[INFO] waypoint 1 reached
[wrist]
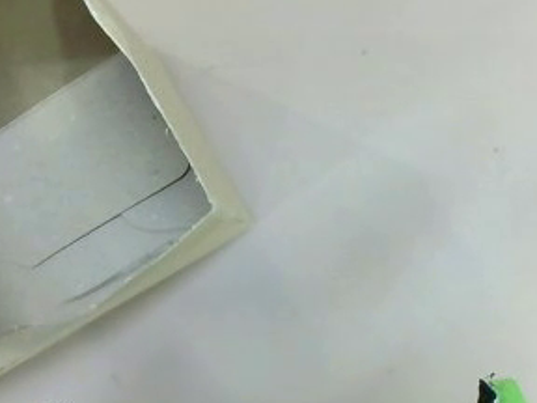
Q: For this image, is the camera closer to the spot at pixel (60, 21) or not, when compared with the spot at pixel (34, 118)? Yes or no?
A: Yes.
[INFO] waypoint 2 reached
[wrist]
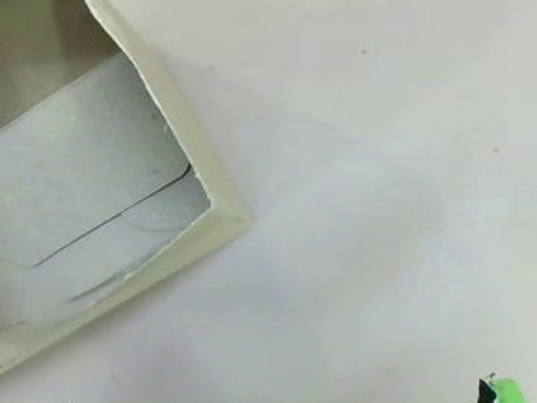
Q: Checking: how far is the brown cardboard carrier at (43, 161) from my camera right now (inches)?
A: 10.0
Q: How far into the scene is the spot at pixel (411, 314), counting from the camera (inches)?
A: 9.2
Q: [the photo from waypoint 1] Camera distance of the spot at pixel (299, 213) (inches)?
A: 9.6
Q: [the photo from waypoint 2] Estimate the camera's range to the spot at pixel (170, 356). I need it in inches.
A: 9.5
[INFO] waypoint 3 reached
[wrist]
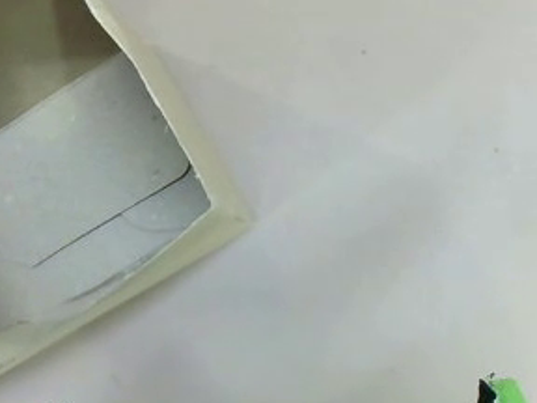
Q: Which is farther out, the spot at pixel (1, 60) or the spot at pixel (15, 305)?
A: spot at pixel (15, 305)
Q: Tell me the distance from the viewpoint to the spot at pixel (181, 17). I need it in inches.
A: 10.1
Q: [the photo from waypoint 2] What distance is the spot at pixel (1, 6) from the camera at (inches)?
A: 7.0
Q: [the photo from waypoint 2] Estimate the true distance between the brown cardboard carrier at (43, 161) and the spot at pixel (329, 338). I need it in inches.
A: 5.1
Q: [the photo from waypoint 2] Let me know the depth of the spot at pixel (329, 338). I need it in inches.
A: 9.3
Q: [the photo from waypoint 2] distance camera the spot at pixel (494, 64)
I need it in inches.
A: 9.5
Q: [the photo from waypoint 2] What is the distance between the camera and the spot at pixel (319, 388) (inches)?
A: 9.2
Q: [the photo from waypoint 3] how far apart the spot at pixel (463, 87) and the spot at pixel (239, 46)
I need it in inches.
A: 3.4
